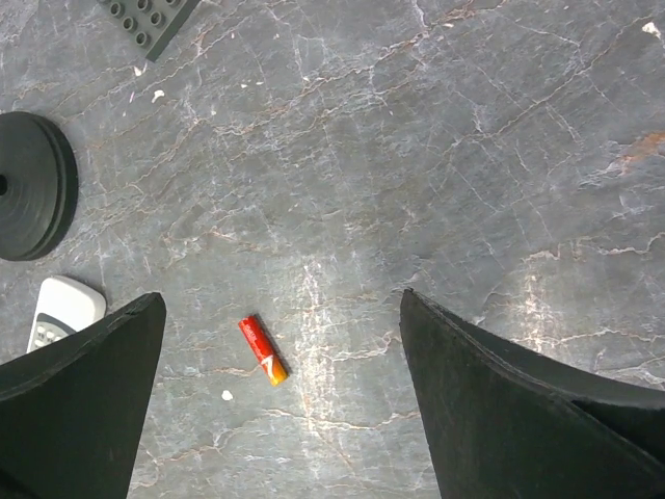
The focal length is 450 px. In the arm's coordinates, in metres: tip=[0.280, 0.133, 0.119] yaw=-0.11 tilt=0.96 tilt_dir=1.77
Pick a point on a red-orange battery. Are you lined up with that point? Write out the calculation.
Red-orange battery: pixel (262, 349)
Where the gripper would land if lowered straight down: (361, 283)
Offset right in the image: about -0.057 m
Offset up in the image: about -0.040 m
Image right, in the arm's axes = (cos(yaw), sin(yaw)) = (cos(-0.11), sin(-0.11)) = (0.994, -0.110)
Image up, in the arm's axes = (-sin(yaw), cos(yaw)) = (0.110, 0.994)
Move = offset right * image right + offset up * image up = -0.057 * (0.994, -0.110) + (-0.040) * (0.110, 0.994) = (-0.061, -0.033) m
New position = tip + move = (0.280, 0.133) + (-0.061, -0.033) = (0.219, 0.100) m
Distance to move = sqrt((-0.061)^2 + (-0.033)^2) = 0.069 m
Lined up (within 0.02 m)? 0.069 >= 0.02, so no
